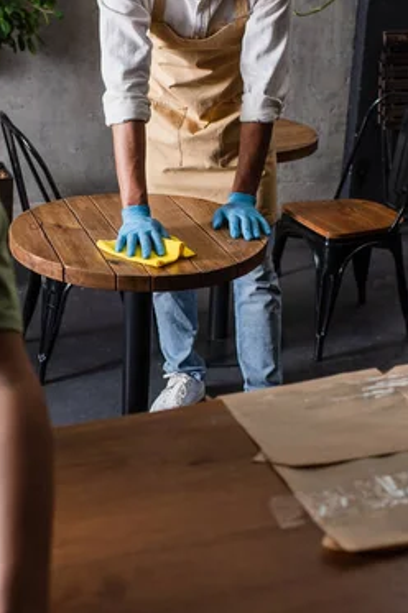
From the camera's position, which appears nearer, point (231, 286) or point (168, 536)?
point (168, 536)

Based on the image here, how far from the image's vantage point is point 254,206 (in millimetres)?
2542

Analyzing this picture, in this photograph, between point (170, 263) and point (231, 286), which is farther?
point (231, 286)

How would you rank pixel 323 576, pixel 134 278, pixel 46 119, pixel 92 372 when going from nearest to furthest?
pixel 323 576 < pixel 134 278 < pixel 92 372 < pixel 46 119

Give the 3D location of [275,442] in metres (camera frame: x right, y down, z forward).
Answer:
(0.10, 0.18, 1.25)

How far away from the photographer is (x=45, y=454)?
88cm

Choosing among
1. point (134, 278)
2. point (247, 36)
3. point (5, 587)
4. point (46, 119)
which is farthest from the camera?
point (46, 119)

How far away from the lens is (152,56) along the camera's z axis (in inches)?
106

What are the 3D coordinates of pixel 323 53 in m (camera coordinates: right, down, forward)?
(0.57, -1.22, 4.46)

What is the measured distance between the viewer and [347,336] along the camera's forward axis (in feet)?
11.8

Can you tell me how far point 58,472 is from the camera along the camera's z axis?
1.17 metres

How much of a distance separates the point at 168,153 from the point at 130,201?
44cm

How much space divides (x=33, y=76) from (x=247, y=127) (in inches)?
66.6

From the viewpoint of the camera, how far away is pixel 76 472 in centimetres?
117

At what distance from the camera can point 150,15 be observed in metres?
2.54

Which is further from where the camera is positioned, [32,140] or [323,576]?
[32,140]

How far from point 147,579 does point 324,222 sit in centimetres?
252

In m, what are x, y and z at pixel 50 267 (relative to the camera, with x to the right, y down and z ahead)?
(-0.36, -0.09, 2.16)

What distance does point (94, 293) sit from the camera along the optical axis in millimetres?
3958

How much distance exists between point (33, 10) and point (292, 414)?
2.83 metres

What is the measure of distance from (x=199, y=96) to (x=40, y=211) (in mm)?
616

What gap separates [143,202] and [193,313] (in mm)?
674

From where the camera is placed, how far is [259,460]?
1213 mm
